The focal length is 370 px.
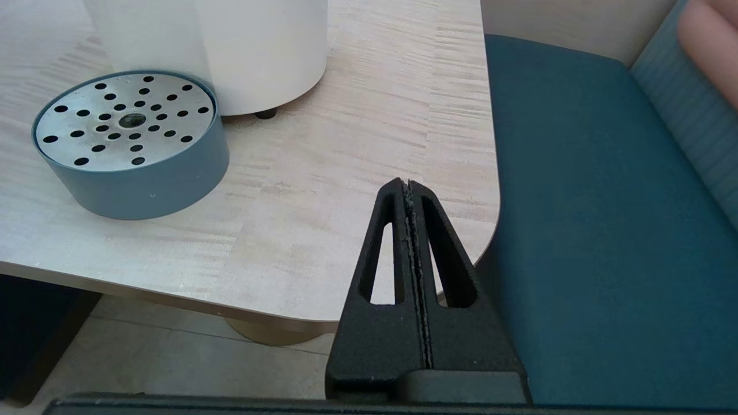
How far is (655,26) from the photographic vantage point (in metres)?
1.09

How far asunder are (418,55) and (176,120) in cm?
29.9

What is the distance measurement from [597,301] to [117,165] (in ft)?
2.11

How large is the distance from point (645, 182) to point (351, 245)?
765mm

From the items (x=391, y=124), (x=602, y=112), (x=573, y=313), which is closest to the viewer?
(x=391, y=124)

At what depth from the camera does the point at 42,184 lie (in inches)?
11.24

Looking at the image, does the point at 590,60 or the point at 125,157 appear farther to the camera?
the point at 590,60

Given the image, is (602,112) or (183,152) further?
(602,112)

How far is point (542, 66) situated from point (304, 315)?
3.503 ft

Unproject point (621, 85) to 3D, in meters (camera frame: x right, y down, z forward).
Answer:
(0.675, -0.335, 0.992)

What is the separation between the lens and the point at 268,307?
0.23m

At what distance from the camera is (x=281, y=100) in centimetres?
34.7

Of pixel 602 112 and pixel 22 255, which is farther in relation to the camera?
pixel 602 112

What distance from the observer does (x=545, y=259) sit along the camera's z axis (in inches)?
24.62

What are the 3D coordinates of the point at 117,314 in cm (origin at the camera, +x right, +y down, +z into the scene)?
(-67.8, 28.4, 99.0)

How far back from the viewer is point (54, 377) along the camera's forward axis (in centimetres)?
88.9

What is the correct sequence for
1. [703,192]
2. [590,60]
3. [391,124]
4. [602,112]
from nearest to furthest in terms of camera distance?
[391,124] < [703,192] < [602,112] < [590,60]

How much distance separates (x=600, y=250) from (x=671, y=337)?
0.525 ft

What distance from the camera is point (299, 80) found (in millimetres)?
349

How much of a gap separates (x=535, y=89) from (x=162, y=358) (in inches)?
46.07

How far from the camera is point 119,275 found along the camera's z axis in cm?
24.2

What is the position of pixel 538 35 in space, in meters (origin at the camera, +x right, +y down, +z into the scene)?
(0.544, -0.565, 1.199)

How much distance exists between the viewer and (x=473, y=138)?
355mm
